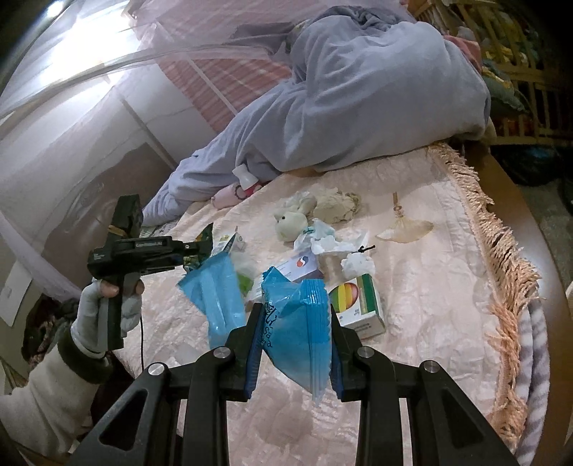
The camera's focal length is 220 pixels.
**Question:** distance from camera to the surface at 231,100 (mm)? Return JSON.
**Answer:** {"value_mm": 1258}

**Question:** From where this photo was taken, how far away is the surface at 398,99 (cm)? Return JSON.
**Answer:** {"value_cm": 20.2}

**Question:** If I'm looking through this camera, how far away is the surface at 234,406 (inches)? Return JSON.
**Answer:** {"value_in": 7.7}

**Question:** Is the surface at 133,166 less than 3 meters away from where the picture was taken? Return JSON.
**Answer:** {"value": true}

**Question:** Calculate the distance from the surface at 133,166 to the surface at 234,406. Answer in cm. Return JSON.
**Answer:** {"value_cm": 206.1}

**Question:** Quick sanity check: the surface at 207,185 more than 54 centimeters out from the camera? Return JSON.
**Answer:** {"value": true}

